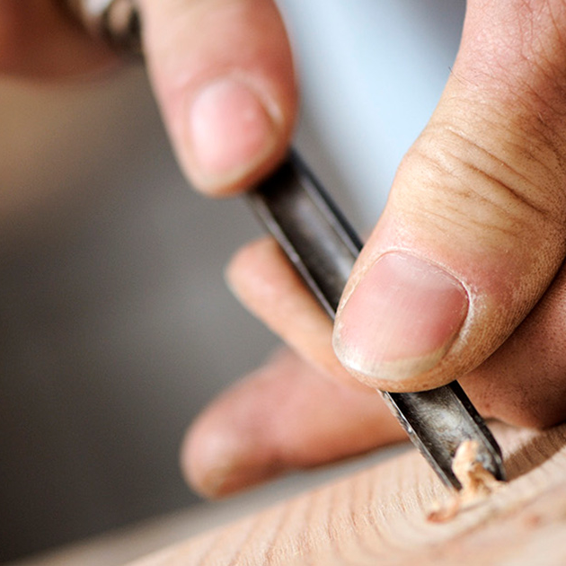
required jaw opening for the wood shaving near (468, 480) - 0.2 inches
